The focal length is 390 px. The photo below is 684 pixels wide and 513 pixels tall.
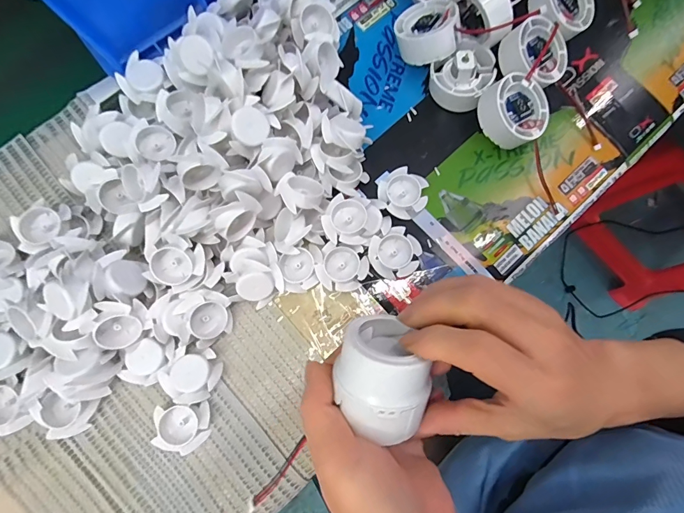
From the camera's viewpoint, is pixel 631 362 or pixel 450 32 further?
pixel 450 32

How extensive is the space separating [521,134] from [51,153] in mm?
379

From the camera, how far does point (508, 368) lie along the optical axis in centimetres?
16.8

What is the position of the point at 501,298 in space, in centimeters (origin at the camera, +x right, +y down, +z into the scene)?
(8.2, 2.1, 18.9)

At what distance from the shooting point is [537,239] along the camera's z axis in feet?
1.005

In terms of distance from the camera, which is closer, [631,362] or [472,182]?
[631,362]

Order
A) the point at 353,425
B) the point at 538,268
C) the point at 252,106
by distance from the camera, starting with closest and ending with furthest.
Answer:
1. the point at 353,425
2. the point at 252,106
3. the point at 538,268

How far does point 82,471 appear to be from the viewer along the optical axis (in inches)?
11.99

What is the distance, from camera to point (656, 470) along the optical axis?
0.604 ft

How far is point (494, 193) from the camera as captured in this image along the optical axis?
1.038ft

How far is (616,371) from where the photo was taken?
21.2 centimetres

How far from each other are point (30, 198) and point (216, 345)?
19.0 cm

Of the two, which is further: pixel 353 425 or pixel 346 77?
pixel 346 77

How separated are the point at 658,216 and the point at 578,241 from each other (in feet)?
0.873

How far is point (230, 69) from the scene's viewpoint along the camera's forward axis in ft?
0.904

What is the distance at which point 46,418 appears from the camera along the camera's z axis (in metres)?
0.298

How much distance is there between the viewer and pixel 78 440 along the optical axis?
0.307 meters

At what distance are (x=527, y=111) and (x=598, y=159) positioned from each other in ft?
0.258

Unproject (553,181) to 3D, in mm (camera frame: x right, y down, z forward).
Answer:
(180, -64, 311)

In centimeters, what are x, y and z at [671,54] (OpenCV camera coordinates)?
(29.7, -18.2, 31.8)

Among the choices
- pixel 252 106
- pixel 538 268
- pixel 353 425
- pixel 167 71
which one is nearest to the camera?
pixel 353 425

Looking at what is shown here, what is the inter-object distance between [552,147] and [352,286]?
209mm

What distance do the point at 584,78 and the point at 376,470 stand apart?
14.10 inches
